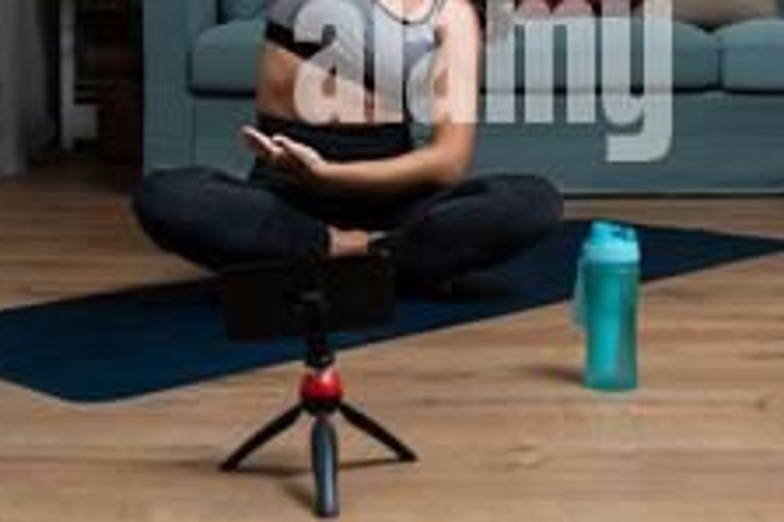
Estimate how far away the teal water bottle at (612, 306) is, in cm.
172.9
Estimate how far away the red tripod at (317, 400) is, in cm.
133.2
